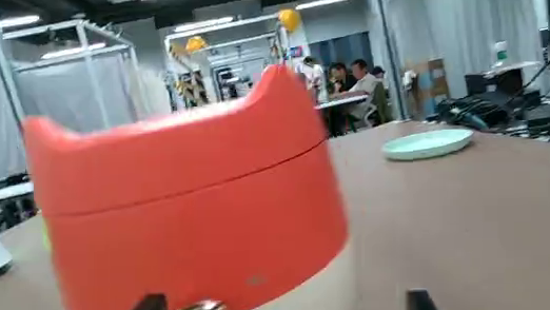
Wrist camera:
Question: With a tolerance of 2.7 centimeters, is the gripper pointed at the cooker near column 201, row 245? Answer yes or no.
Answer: no

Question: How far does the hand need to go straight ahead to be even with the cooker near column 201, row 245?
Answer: approx. 30 millimeters

